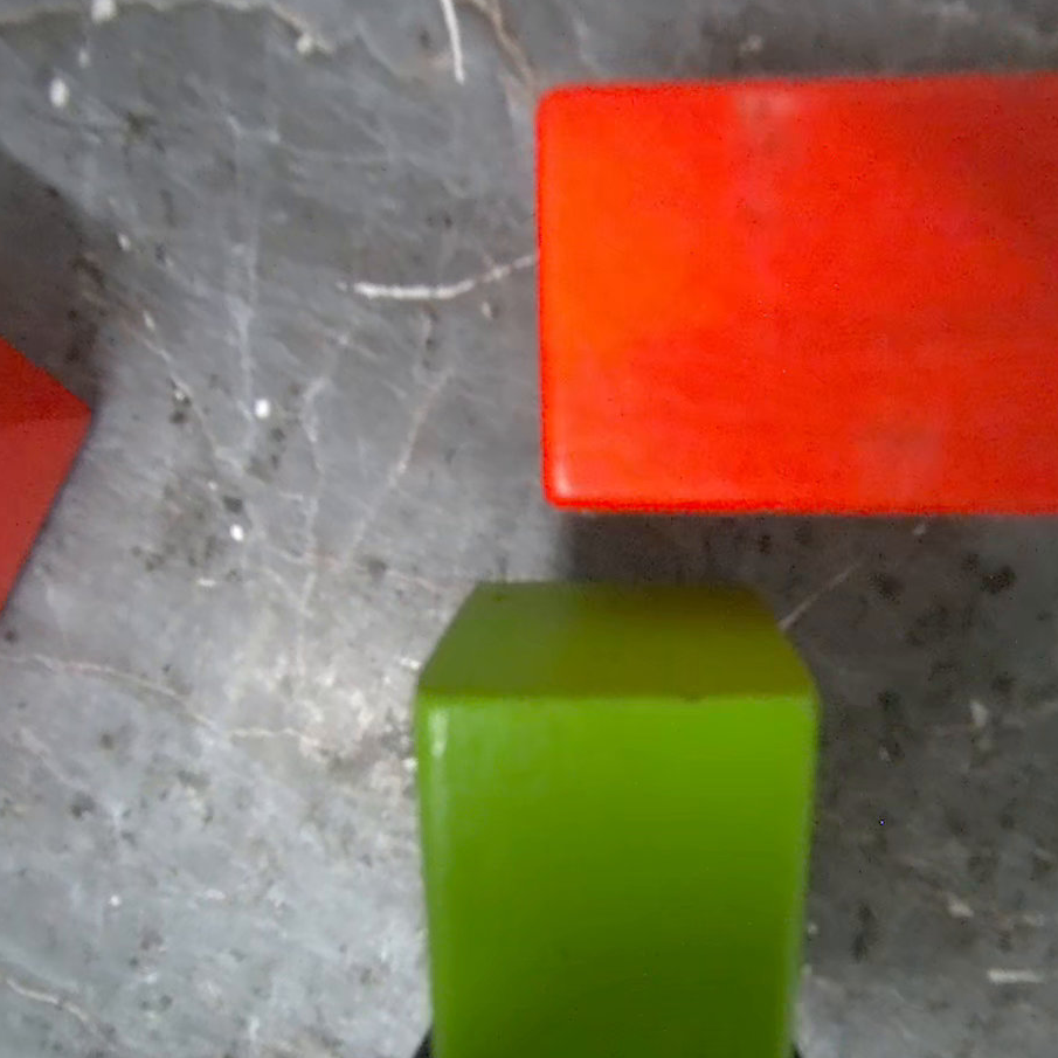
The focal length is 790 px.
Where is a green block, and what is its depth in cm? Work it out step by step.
Position in the image: (610, 714)
Edges: (430, 943), (800, 943)
Size in the image = 800 − 430 = 370 px
Actual size ≈ 3.1 cm
Depth = focal length × actual size / size in the image = 790 × 3.1 / 370 = 6.6 cm
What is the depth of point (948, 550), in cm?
9.2
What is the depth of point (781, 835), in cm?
6.3
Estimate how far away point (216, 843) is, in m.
0.107
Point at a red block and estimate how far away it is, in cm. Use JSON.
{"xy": [961, 291], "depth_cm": 5.8}
